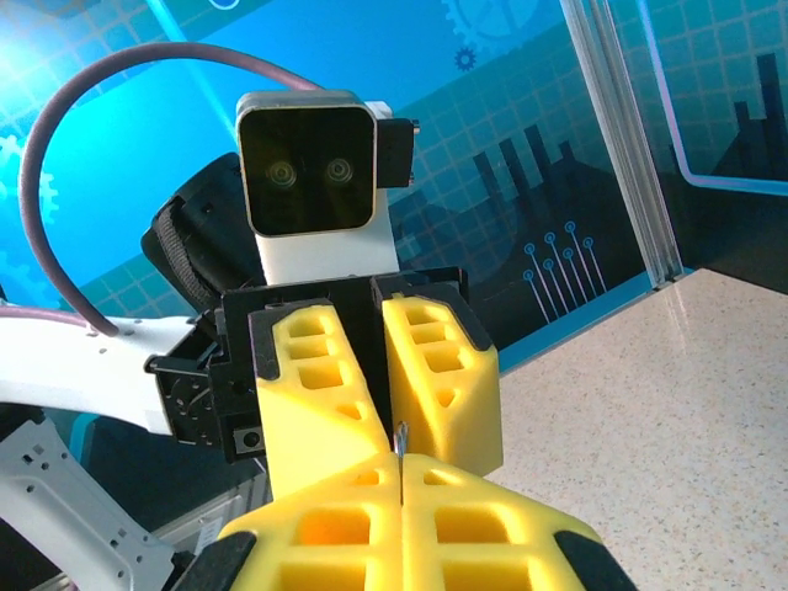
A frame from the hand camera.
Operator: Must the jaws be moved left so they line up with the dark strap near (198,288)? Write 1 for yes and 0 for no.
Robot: 1
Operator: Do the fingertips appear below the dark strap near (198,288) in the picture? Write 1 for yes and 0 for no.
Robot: 1.
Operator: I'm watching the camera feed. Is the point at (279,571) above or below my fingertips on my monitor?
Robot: Below.
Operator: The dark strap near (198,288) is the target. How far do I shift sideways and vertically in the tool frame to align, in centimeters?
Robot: 10.3 centimeters to the left, 3.2 centimeters down.
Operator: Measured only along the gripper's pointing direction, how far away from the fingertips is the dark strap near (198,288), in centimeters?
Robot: 15.5 centimeters.
